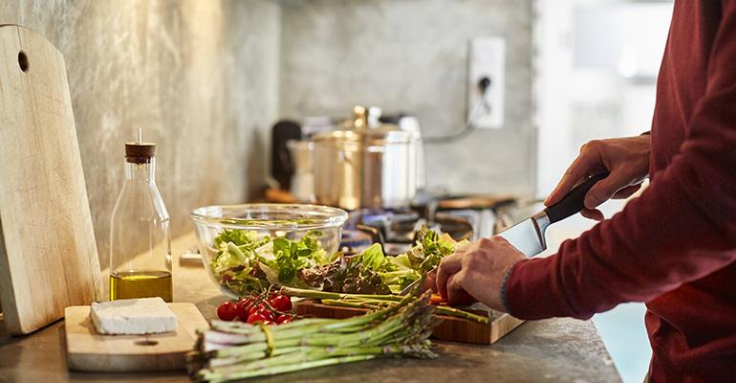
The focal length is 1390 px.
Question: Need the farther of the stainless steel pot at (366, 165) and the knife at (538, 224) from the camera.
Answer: stainless steel pot

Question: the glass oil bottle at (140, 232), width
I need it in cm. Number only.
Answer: 8.3

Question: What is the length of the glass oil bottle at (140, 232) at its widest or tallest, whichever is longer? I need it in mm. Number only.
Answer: 240

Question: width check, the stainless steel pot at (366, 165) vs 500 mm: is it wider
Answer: Nope

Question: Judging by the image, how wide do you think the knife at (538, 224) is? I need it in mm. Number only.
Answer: 48

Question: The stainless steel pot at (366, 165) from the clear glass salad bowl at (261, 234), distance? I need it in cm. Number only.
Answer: 87.1

